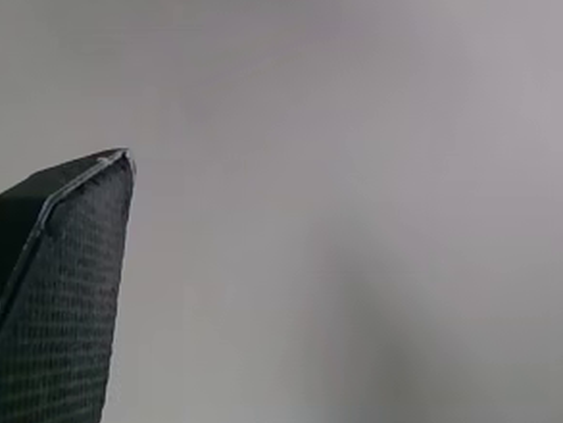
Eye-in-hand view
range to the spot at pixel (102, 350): 0.089 m
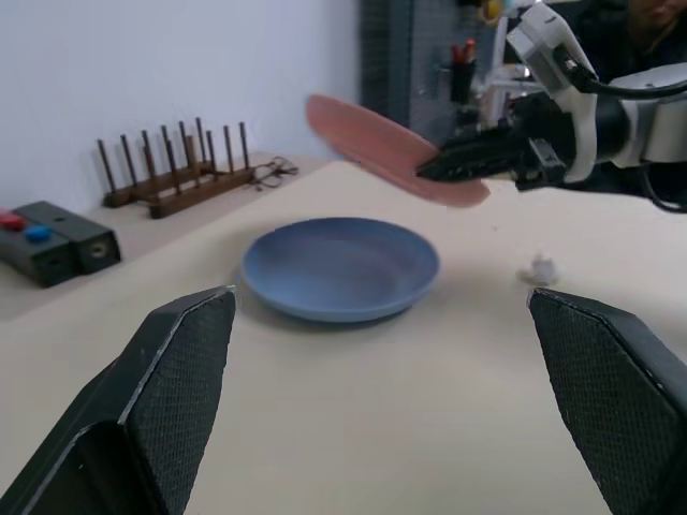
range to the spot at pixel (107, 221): 0.581 m
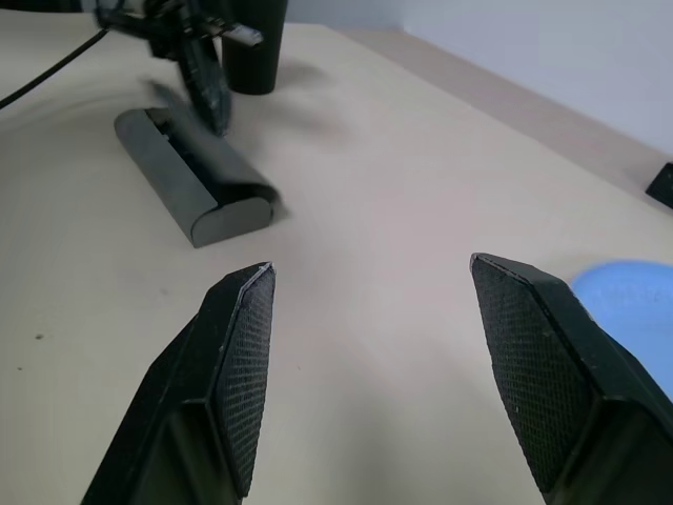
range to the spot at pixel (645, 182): 0.483 m
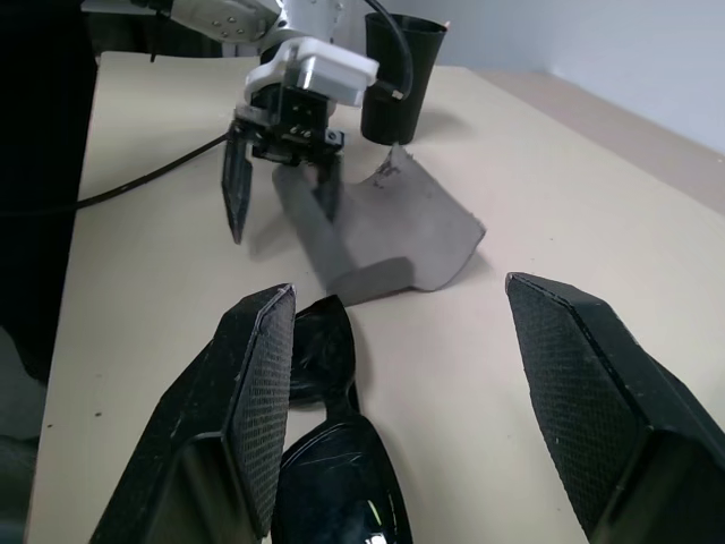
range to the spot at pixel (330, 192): 0.320 m
